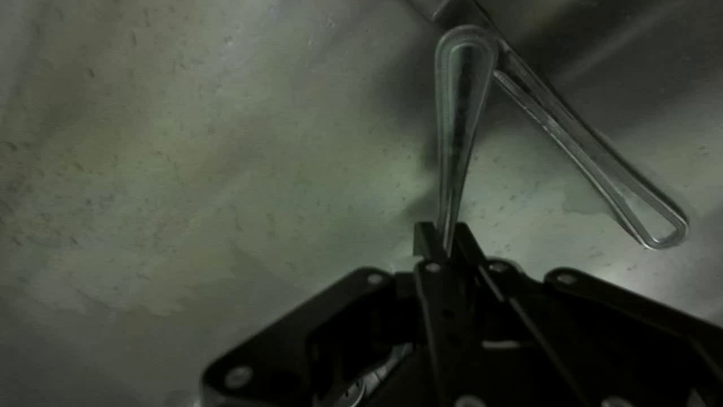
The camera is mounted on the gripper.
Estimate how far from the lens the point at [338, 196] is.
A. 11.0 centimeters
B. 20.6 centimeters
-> B
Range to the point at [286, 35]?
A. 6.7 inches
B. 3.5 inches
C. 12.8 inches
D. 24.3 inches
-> A
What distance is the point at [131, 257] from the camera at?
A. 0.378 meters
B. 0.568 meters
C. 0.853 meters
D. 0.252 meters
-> D
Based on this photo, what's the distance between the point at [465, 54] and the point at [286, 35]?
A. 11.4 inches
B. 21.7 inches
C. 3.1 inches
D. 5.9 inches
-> C
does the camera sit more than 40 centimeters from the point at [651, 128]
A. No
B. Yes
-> A
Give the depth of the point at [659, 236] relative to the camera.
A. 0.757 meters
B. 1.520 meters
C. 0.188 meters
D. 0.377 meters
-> C
